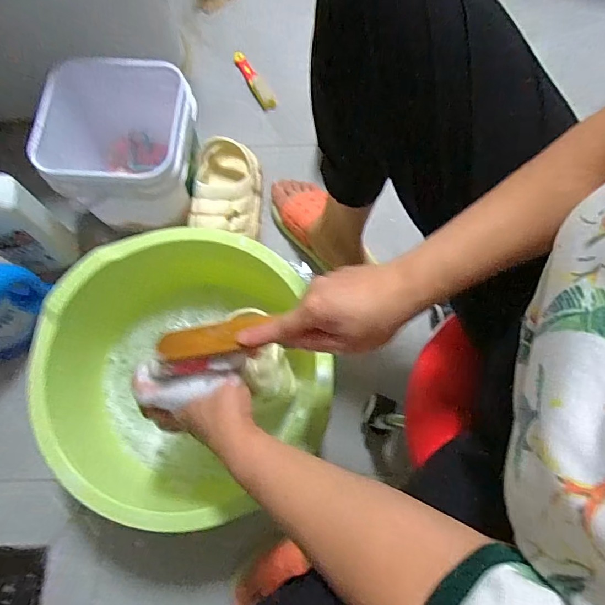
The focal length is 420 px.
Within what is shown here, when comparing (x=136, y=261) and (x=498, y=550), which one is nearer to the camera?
(x=498, y=550)

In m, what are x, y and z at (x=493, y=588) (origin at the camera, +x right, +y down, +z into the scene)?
(0.094, 0.140, 0.205)

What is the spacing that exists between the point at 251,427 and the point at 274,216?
1.568 feet

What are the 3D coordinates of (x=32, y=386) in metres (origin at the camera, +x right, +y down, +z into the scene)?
(-0.325, 0.101, 0.503)

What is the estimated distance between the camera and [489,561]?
0.732 feet

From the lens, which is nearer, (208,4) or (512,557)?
(512,557)

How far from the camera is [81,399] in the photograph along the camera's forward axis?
547 mm

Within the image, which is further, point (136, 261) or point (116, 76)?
point (116, 76)

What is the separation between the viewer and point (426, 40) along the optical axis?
36.4cm

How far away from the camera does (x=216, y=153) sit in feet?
2.538

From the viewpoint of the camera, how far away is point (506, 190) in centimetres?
32.1

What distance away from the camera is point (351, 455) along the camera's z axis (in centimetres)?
66.0

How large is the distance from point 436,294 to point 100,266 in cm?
44.6

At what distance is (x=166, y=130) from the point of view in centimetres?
72.9

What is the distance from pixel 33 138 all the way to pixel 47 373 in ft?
1.088

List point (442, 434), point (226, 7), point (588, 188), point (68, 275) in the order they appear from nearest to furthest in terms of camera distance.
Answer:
point (588, 188), point (442, 434), point (68, 275), point (226, 7)

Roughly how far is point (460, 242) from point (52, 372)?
1.629 ft

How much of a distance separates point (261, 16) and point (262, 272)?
26.29 inches

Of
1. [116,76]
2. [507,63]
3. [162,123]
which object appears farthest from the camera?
[162,123]

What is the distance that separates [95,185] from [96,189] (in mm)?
13

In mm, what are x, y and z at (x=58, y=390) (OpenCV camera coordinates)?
(-304, 110, 522)

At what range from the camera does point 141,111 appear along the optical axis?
695mm

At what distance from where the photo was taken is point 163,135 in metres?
0.737
